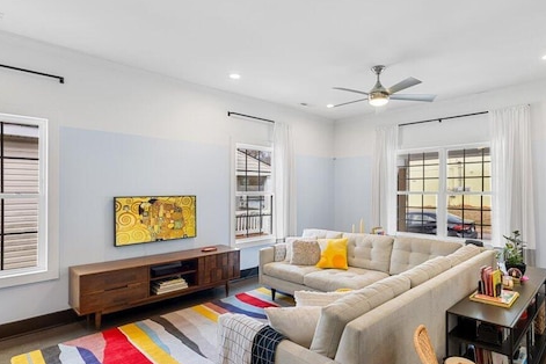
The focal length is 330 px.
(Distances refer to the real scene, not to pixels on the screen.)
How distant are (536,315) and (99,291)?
4.01m

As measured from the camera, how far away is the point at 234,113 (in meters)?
5.11

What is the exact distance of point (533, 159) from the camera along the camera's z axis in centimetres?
409

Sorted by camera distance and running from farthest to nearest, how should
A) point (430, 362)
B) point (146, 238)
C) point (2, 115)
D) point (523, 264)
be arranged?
point (146, 238)
point (2, 115)
point (523, 264)
point (430, 362)

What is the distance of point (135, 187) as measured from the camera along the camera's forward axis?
4.15m

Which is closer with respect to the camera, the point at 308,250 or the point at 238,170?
the point at 308,250

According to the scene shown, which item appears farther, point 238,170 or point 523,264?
point 238,170

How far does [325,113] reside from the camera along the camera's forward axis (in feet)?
20.0

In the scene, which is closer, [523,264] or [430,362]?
[430,362]

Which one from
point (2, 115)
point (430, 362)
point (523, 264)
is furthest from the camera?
point (2, 115)

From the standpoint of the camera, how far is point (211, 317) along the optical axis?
366 cm

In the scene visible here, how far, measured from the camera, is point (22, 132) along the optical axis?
3.60m

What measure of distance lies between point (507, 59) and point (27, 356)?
217 inches

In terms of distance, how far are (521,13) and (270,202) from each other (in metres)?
4.09

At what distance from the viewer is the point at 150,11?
286 centimetres

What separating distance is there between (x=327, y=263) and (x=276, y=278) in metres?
0.65

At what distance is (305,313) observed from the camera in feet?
5.78

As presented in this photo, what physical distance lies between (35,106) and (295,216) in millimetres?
3707

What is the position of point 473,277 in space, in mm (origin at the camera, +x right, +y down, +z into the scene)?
(1599, 762, 2423)

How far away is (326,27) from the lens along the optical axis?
2949 mm

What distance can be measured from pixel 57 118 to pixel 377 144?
4.63m

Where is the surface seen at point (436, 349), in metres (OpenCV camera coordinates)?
(1.03, 1.06, 1.93)

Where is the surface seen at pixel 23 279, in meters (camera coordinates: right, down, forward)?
(-2.38, 0.96, 3.43)
